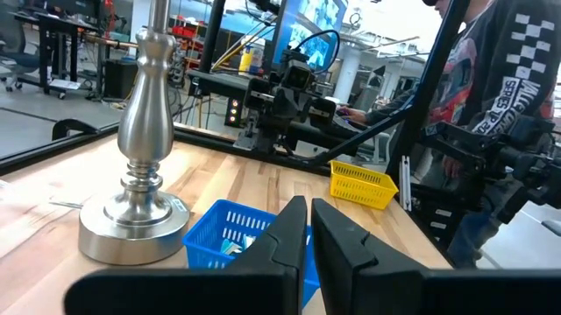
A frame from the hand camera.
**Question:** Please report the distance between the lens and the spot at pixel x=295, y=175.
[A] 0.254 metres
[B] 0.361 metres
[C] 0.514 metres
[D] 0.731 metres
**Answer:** D

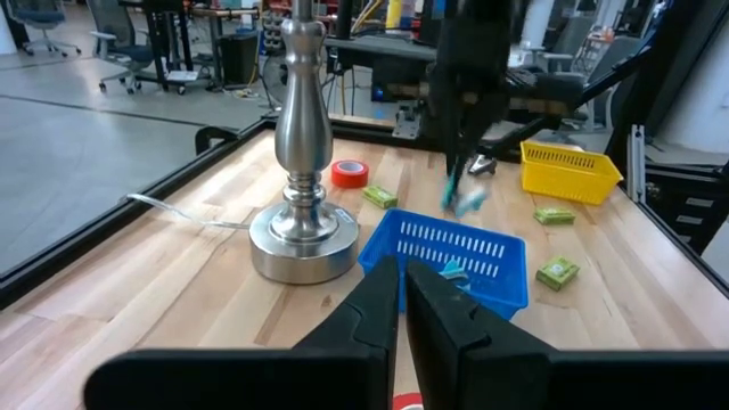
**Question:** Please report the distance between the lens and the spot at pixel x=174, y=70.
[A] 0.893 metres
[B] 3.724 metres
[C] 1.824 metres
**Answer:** B

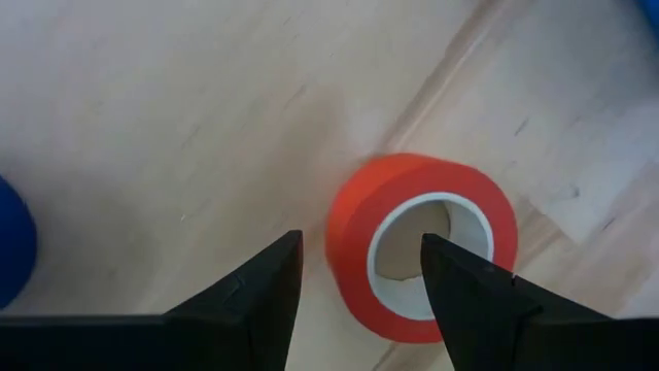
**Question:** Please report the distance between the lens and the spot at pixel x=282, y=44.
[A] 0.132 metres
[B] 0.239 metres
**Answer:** A

